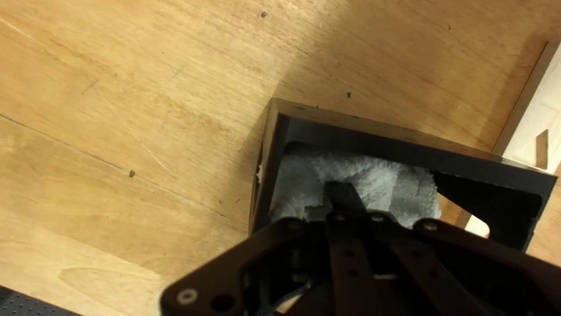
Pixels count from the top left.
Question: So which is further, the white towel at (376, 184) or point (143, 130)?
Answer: Point (143, 130).

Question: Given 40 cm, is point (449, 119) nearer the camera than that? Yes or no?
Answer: Yes.

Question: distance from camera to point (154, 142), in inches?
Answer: 10.5 in.

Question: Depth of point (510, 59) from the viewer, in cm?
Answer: 26.7 cm.

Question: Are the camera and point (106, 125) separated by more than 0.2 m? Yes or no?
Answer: Yes.

